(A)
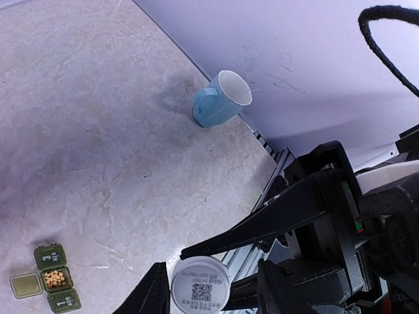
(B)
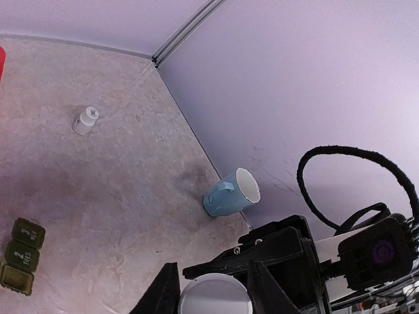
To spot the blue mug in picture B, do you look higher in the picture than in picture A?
no

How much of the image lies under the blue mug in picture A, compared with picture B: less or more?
more

